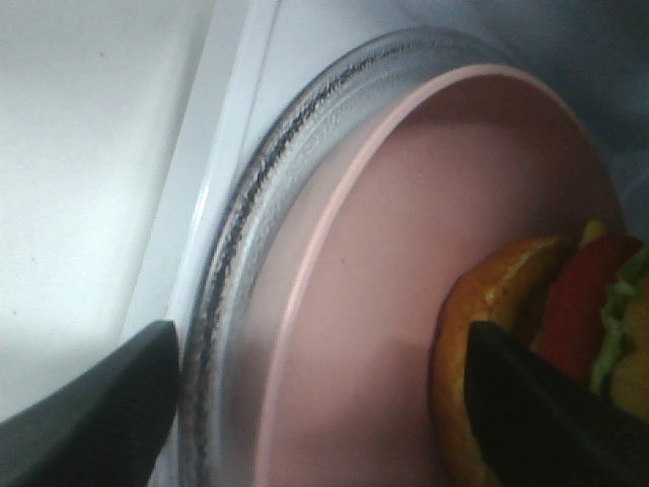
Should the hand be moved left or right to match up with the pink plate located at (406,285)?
Right.

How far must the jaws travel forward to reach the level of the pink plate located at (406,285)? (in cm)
Approx. 5.9 cm.

